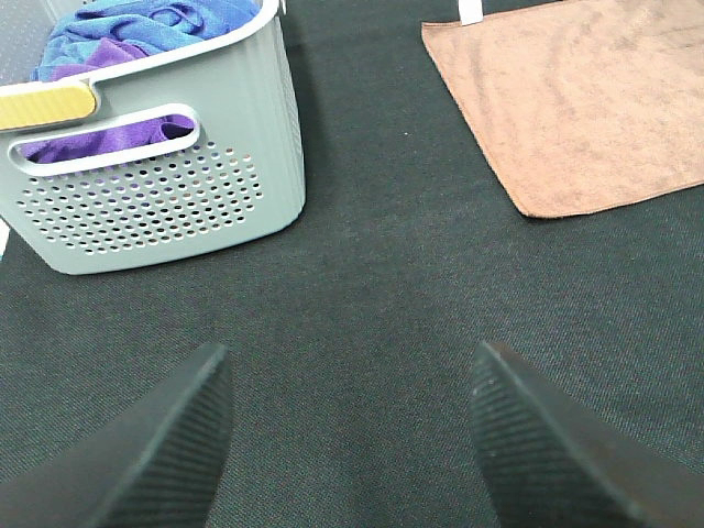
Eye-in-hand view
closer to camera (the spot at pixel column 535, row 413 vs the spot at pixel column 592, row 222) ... The spot at pixel column 535, row 413
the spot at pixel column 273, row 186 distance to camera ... 431 millimetres
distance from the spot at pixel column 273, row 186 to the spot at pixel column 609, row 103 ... 346 millimetres
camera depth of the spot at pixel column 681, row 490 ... 67 millimetres
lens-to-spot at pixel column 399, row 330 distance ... 402 millimetres
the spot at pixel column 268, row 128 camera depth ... 392 millimetres
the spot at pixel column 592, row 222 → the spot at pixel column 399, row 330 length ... 187 millimetres
